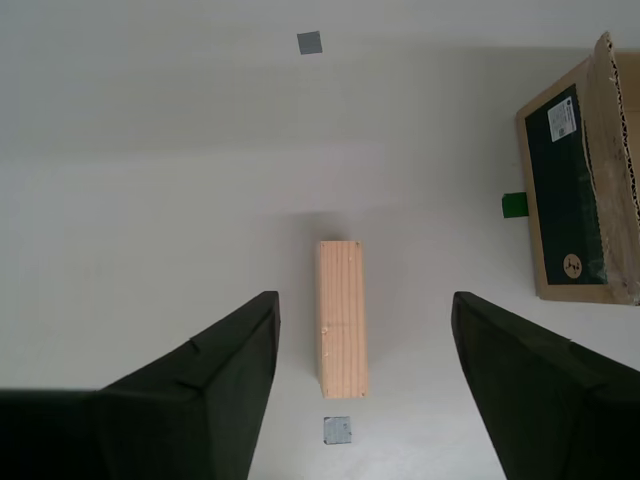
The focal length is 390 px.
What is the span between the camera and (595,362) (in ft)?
0.213

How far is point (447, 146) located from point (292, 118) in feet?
0.514

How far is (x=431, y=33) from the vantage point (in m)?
0.403

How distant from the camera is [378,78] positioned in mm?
393

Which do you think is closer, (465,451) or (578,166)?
(578,166)

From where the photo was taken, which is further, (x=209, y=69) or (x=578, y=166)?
(x=209, y=69)

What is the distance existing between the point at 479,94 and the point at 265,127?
0.221 m

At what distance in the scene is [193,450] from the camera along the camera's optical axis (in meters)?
0.054

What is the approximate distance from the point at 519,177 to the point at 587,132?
0.298 ft

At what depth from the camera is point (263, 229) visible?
36.9 cm

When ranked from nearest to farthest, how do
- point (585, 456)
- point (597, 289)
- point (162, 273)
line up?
point (585, 456) → point (597, 289) → point (162, 273)

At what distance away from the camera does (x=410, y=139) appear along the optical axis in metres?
0.390

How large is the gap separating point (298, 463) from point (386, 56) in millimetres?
400

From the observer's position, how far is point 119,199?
36.0cm

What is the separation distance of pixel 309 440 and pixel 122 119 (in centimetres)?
34.4

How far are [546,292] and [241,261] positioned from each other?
11.41 inches

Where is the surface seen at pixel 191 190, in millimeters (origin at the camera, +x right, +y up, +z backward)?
(-126, 53, -366)

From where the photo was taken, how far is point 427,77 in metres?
0.398

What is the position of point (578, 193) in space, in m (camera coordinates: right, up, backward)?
(0.210, 0.045, -0.323)

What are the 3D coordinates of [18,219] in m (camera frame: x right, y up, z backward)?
(-0.276, 0.025, -0.350)

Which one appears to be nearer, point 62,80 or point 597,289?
point 597,289

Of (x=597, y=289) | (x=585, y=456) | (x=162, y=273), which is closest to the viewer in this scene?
(x=585, y=456)

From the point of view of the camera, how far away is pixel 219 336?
76 mm
